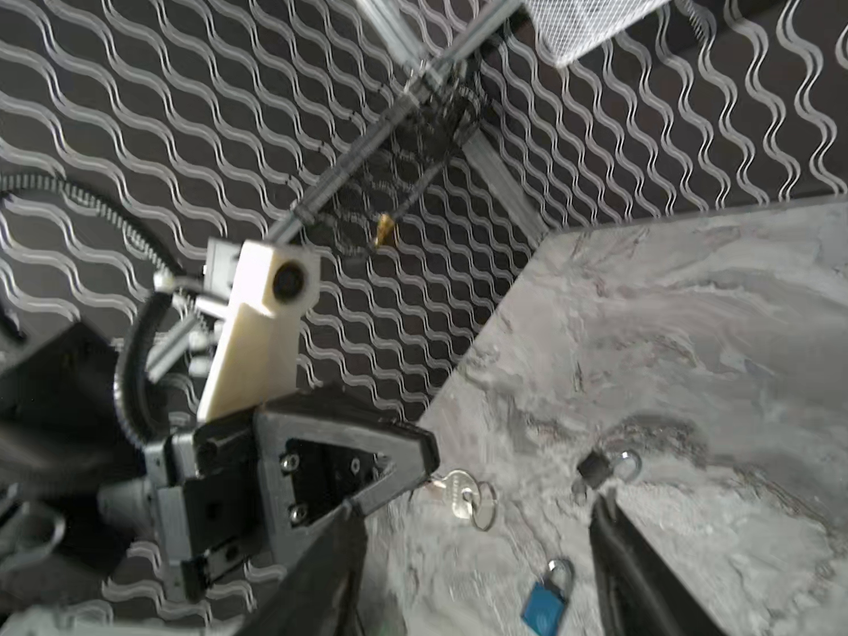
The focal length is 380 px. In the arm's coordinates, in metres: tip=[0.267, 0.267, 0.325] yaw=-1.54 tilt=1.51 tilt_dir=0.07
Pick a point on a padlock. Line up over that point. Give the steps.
Padlock: at (543, 610)
Spot straight below the gripper: below the picture
Offset right in the picture ≈ -0.149 m
Offset up in the picture ≈ 0.114 m
Picture right, in the arm's axes = (cos(yaw), sin(yaw)) = (cos(-1.54), sin(-1.54)) = (0.031, -1.000)
Picture up, in the arm's axes = (-sin(yaw), cos(yaw)) = (1.000, 0.031)
Move = offset right × picture right + offset up × picture up = -0.149 × (0.031, -1.000) + 0.114 × (1.000, 0.031) = (0.109, 0.153) m
New position = tip + move = (0.267, 0.267) + (0.109, 0.153) = (0.376, 0.420) m
Distance to move = √(0.109² + 0.153²) = 0.188 m
Lined up to begin with (within 0.02 m)? 0.188 ≥ 0.02, so no
